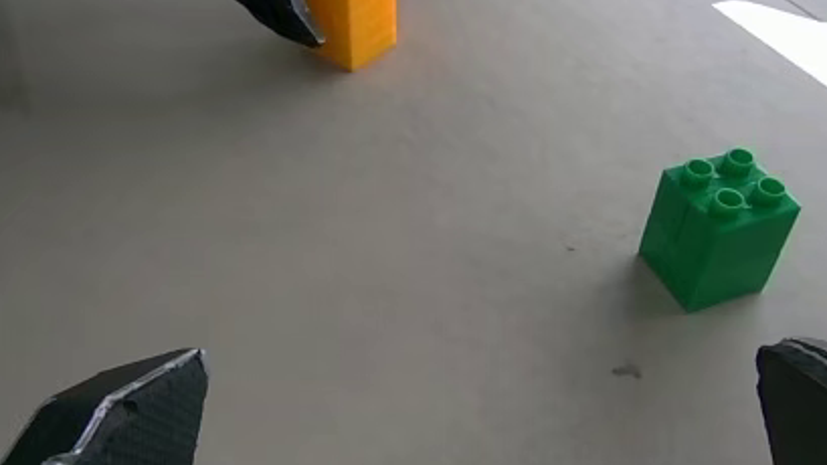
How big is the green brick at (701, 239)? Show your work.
Actual size ≈ 4.7 cm
Edges: (657, 275), (775, 180)
Size in the image = √((775 − 657)² + (275 − 180)²) = 151 px
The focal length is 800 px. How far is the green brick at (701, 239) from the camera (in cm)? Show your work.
Depth = focal length × actual size ÷ size in the image = 800 × 4.7 ÷ 151 = 24.9 cm
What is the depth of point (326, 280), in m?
0.26
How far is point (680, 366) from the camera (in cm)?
24.1
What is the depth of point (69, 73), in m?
0.34
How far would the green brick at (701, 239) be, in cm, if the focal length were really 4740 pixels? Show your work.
Depth = focal length × actual size ÷ size in the image = 4740 × 4.7 ÷ 151 = 147.5 cm
